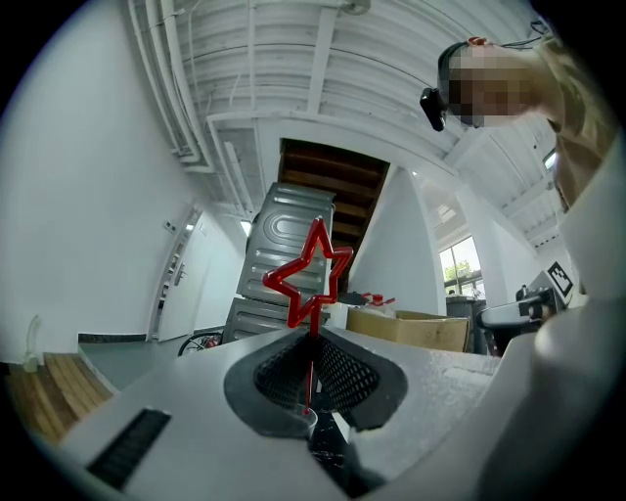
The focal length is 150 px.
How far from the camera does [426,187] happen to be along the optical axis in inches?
73.77

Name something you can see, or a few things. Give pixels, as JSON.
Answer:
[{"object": "star stick", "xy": [314, 316]}]

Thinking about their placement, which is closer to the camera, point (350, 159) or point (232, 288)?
point (350, 159)

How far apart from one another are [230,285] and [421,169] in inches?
163.02

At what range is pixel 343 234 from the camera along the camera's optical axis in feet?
6.697

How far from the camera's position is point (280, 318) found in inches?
27.97

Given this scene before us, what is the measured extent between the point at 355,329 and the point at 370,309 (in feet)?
0.552

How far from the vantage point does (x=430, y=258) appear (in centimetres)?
96.3

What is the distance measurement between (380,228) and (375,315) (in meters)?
1.449

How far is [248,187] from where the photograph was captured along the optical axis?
83.73 inches

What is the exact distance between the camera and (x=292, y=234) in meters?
0.887

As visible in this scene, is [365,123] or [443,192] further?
[443,192]

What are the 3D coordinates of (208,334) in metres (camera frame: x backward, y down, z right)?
(-1.153, 0.797, -1.019)

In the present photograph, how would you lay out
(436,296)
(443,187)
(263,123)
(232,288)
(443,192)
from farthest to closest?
1. (232,288)
2. (443,192)
3. (443,187)
4. (263,123)
5. (436,296)

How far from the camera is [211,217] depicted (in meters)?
2.275

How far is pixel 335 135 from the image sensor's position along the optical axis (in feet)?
3.924

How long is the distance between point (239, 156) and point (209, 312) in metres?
2.812

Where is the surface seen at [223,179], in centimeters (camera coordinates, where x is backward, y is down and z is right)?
(-178.9, -104.2, -128.1)
